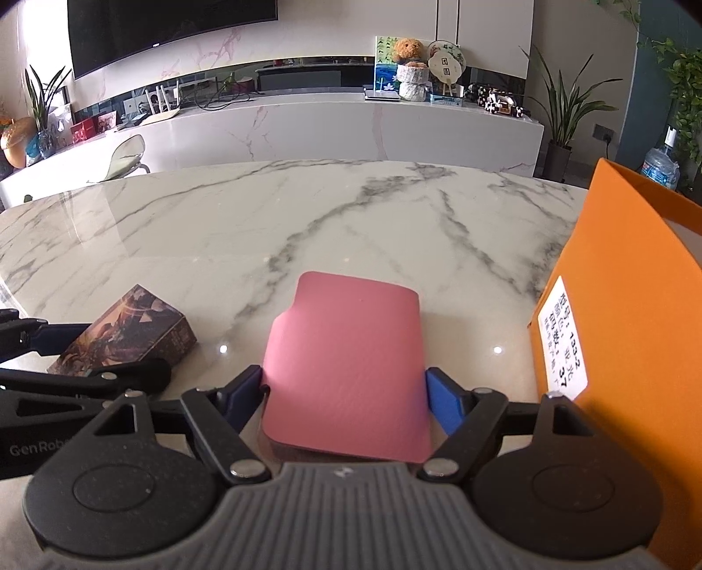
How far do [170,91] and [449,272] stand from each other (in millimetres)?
1706

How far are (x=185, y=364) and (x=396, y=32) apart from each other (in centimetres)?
157.1

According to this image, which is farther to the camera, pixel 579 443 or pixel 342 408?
pixel 342 408

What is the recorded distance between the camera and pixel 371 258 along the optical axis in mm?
235

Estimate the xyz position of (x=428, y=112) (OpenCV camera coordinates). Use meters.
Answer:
(0.335, -0.741, 1.160)

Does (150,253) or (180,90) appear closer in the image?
(150,253)

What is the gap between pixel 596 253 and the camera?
0.367 ft

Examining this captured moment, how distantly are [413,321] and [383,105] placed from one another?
1.274 meters

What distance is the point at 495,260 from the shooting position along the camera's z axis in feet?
0.772

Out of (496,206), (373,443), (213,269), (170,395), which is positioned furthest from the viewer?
(496,206)

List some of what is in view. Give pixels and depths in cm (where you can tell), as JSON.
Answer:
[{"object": "orange cardboard container", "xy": [635, 307]}, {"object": "flat pink case", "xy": [346, 364], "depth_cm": 12.8}, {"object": "chair", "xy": [123, 158], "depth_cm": 106.9}, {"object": "long white counter", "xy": [306, 127], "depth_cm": 123.4}]

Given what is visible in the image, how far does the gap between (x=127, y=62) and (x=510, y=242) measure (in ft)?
6.444

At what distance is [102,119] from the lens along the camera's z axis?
1.295m

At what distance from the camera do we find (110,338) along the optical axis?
14.7 cm

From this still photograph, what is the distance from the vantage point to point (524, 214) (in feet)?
0.958

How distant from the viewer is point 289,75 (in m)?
1.295

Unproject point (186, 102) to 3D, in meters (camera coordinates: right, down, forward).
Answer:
(-0.787, -0.954, 1.284)

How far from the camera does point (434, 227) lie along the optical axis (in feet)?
0.879
